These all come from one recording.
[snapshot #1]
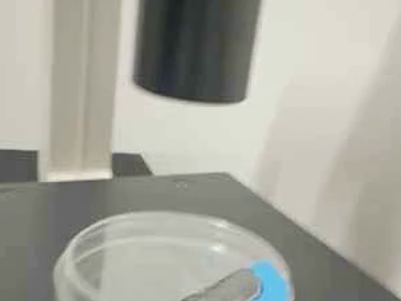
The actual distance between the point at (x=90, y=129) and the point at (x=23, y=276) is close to 13.6 cm.
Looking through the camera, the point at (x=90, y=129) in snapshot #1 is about 35.4 cm away.
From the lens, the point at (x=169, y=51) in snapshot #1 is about 22.4 cm away.
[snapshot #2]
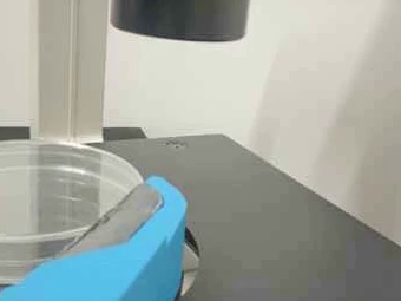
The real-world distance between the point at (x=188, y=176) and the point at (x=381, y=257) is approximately 8.3 cm.
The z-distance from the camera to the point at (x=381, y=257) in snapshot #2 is 17.9 cm.
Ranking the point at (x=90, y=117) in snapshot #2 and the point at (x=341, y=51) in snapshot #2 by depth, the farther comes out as the point at (x=341, y=51) in snapshot #2.
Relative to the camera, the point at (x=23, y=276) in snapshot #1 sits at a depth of 23.4 cm.
